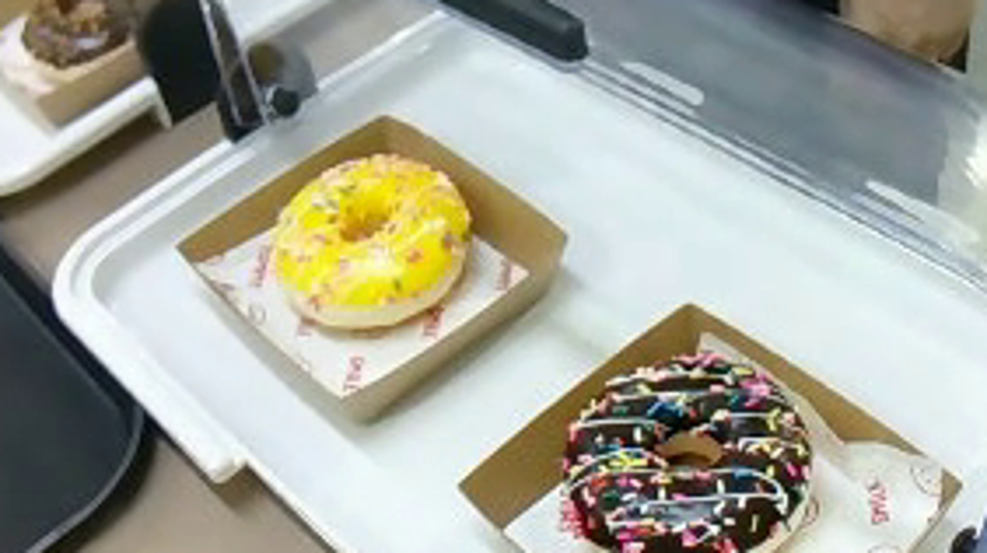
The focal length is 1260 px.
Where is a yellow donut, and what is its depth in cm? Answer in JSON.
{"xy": [372, 243], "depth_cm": 56.4}
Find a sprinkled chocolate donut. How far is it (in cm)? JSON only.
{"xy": [691, 453], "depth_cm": 46.1}
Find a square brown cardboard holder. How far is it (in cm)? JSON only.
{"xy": [512, 225], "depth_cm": 58.2}
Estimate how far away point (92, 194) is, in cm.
67.1
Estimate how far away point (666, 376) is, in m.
0.485
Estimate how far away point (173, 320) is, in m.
0.582
